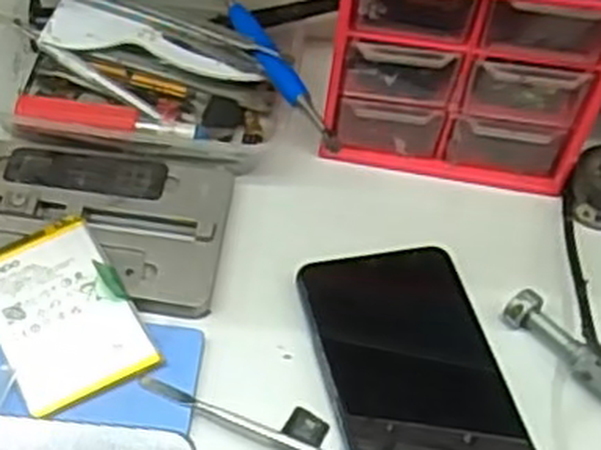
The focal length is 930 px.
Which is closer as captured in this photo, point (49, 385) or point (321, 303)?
point (49, 385)

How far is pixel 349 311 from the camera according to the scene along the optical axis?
1.435ft

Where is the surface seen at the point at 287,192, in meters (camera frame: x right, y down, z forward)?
(-0.008, -0.017, 0.493)

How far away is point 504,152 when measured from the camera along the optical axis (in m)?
0.503

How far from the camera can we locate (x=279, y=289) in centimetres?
45.7

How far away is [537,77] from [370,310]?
130 mm

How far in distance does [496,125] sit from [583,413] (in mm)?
146

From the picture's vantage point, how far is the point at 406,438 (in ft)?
2.283

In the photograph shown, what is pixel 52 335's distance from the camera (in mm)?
411

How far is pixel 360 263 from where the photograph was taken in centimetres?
45.6

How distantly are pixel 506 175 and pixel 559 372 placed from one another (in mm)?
114

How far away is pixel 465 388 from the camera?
42.1 cm

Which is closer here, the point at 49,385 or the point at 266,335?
the point at 49,385

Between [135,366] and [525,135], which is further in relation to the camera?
[525,135]

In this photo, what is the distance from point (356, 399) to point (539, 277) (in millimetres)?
114

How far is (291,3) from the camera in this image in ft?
1.728

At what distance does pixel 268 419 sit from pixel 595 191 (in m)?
0.204

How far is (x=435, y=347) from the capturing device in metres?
0.430

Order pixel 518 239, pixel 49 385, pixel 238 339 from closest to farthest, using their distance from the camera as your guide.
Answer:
pixel 49 385 → pixel 238 339 → pixel 518 239

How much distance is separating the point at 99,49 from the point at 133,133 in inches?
2.61

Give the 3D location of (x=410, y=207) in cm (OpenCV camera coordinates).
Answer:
(5.5, -0.9, 49.4)

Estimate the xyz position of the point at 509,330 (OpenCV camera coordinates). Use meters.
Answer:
(0.093, 0.049, 0.447)

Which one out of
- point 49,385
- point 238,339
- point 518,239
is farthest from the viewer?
point 518,239
